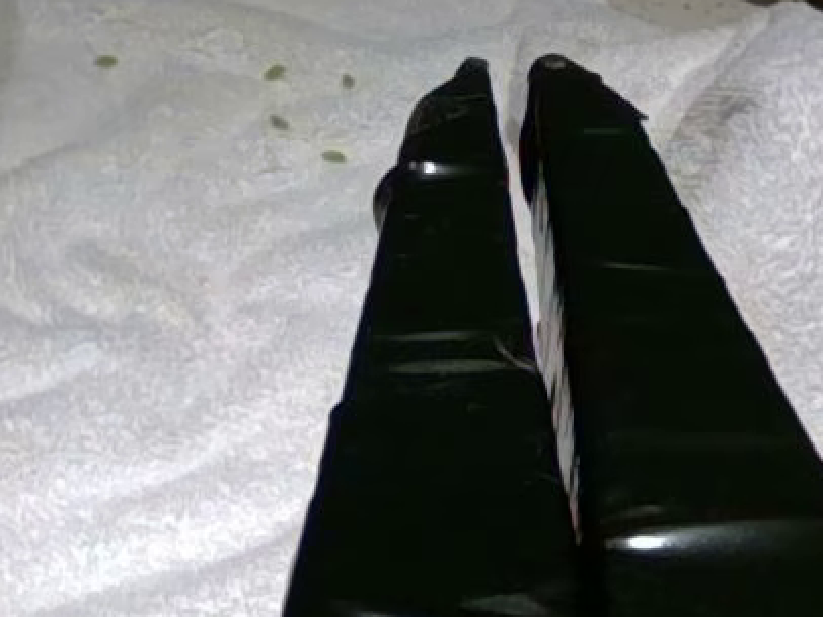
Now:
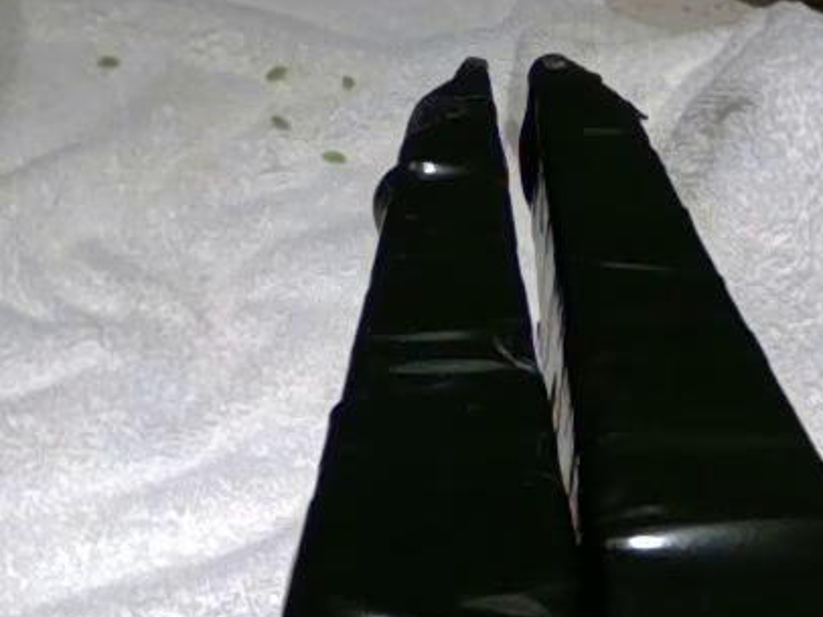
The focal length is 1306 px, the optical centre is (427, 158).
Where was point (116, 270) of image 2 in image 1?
[114, 272]
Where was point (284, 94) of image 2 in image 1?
[283, 93]
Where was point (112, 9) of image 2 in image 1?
[110, 7]
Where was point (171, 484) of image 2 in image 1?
[169, 487]
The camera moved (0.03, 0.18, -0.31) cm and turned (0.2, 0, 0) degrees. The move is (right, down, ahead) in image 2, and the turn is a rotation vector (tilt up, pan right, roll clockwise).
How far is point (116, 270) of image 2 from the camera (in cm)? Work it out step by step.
Match in image 1: (114, 272)
Lens distortion: small
Corrected for the turn = (114, 272) rotated by (-0.2, 0, 0) degrees = (114, 277)
Shift in y = 277 − 270 = 7 px, too small to triangulate
Estimated depth ≈ 39.8 cm
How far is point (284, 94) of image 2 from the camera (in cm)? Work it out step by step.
Match in image 1: (283, 93)
Lens distortion: small
Corrected for the turn = (283, 93) rotated by (-0.2, 0, 0) degrees = (283, 98)
Shift in y = 98 − 94 = 4 px, too small to triangulate
Estimated depth ≈ 45.6 cm
